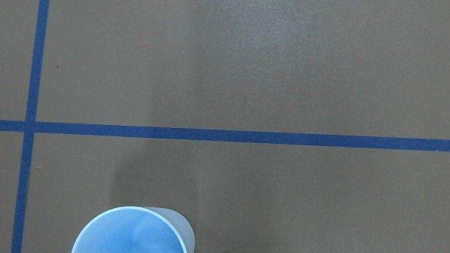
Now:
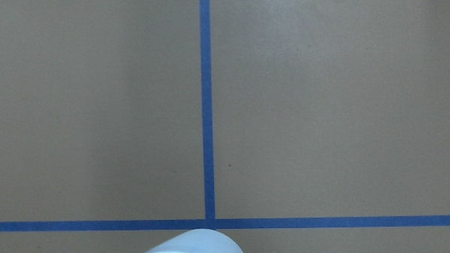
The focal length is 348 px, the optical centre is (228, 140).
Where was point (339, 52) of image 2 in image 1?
out of view
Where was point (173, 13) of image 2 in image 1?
out of view
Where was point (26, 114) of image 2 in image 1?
out of view
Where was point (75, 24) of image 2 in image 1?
out of view
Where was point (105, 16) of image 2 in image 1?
out of view
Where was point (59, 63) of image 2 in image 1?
out of view
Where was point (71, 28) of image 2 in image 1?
out of view
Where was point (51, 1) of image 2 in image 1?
out of view
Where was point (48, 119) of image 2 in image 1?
out of view
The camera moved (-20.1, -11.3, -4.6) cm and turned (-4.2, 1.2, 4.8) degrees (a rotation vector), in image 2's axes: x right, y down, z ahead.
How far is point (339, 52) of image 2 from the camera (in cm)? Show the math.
Same point in image 1: out of view, so can't triangulate
Estimated depth ≈ 35.4 cm
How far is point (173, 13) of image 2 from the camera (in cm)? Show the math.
Same point in image 1: out of view, so can't triangulate
Estimated depth ≈ 36.4 cm
